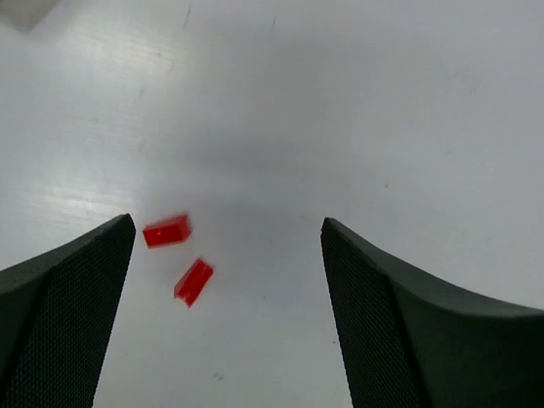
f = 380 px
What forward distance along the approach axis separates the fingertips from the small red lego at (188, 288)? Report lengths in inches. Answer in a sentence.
The fingertips would draw level with the small red lego at (188, 288) after a forward move of 1.7 inches.
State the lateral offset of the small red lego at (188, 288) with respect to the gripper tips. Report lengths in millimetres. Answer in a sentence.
The lateral offset of the small red lego at (188, 288) from the gripper fingertips is 36 millimetres to the left.
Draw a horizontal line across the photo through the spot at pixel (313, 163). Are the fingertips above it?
No.
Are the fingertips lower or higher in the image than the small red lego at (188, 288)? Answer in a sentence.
The fingertips are higher in the image.
